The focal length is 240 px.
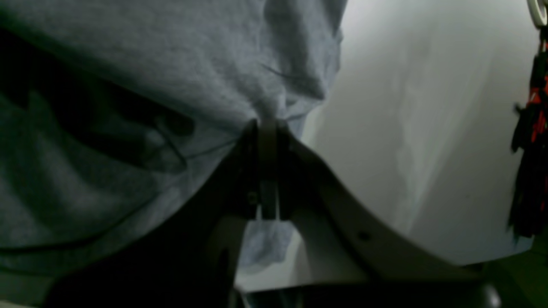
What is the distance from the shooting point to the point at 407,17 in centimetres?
26.5

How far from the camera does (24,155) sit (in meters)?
0.123

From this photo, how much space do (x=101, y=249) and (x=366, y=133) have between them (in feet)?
0.811

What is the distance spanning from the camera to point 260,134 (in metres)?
0.097

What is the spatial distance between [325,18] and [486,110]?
0.367m

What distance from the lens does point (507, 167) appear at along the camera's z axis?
0.459 metres

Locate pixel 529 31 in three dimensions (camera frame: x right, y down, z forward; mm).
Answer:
(485, -236, 436)

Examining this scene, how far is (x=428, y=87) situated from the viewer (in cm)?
30.3

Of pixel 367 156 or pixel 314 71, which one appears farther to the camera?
pixel 367 156

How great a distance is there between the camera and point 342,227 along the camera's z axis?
5.9cm

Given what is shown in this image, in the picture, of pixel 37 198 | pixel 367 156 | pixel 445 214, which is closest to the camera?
pixel 37 198

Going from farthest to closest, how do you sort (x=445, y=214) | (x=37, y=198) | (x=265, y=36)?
(x=445, y=214)
(x=265, y=36)
(x=37, y=198)

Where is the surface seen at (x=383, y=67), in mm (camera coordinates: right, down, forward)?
(118, -95, 256)

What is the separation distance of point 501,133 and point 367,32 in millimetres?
381

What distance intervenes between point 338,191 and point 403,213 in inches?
11.49

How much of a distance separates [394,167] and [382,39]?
147mm

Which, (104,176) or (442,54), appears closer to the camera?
(104,176)

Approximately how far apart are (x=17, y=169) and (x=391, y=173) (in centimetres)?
32.5

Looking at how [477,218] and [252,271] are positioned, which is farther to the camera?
[477,218]

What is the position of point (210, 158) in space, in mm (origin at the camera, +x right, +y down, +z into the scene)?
(-44, 3, 161)

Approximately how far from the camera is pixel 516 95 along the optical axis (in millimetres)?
439

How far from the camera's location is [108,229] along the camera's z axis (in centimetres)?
13.8

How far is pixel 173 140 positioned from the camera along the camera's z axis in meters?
0.151
